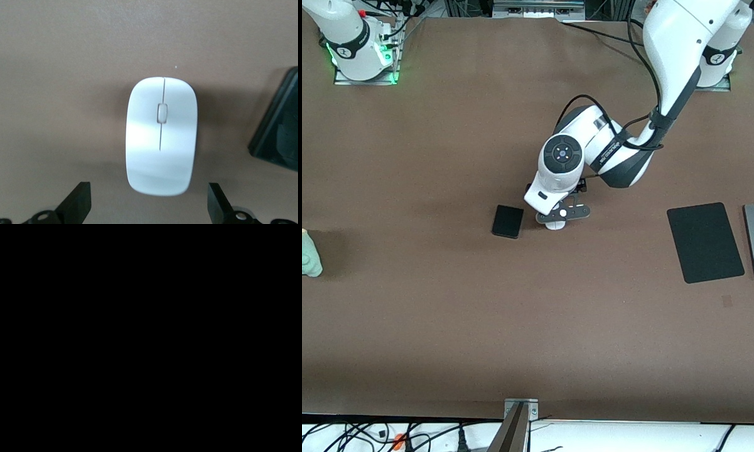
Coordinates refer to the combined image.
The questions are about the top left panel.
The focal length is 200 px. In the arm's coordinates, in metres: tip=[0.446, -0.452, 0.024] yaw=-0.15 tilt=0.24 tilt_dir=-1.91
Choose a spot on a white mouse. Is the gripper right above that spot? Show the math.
White mouse: at (160, 135)
Where the gripper would land: (151, 173)
Error right in the picture ≈ 0.010 m
Error up in the picture ≈ 0.040 m
Picture right, in the arm's axes = (cos(yaw), sin(yaw)) = (cos(-0.15), sin(-0.15)) = (0.989, -0.149)
Picture up, in the arm's axes = (-sin(yaw), cos(yaw)) = (0.149, 0.989)
Move = error right × picture right + error up × picture up = 0.010 × (0.989, -0.149) + 0.040 × (0.149, 0.989) = (0.016, 0.038) m
Target = tip + move = (0.446, -0.452) + (0.016, 0.038) = (0.462, -0.414) m
Length of the move = √(0.016² + 0.038²) = 0.041 m
Lined up (within 0.02 m)? 0.041 ≥ 0.02, so no
